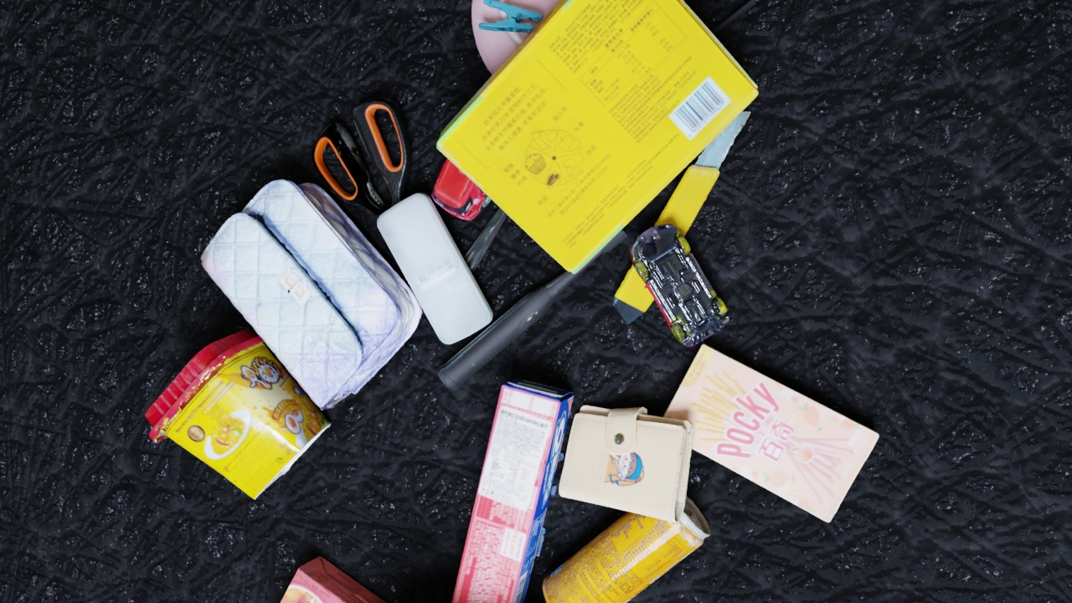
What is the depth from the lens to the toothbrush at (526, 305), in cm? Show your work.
Edges: (441, 383), (622, 230)
Real size across the line of sight ~ 21.2 cm
Apparent size = sqrt((622 - 441)**2 + (383 - 230)**2) = 237 px
Focal length ~ 770 px
Distance from the camera = focal length * real size / apparent size = 770 * 21.2 / 237 = 68.9 cm
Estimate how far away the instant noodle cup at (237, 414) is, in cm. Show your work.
Edges: (254, 333), (152, 441)
Real size across the line of sight ~ 13.8 cm
Apparent size = sqrt((254 - 152)**2 + (441 - 333)**2) = 149 px
Distance from the camera = focal length * real size / apparent size = 770 * 13.8 / 149 = 71.3 cm
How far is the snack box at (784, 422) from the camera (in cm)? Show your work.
Edges: (679, 385), (855, 479)
Real size across the line of sight ~ 16.7 cm
Apparent size = sqrt((855 - 679)**2 + (479 - 385)**2) = 200 px
Distance from the camera = focal length * real size / apparent size = 770 * 16.7 / 200 = 64.3 cm
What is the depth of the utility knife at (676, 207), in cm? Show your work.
Edges: (739, 114), (629, 323)
Real size across the line of sight ~ 20.3 cm
Apparent size = sqrt((739 - 629)**2 + (323 - 114)**2) = 236 px
Distance from the camera = focal length * real size / apparent size = 770 * 20.3 / 236 = 66.2 cm
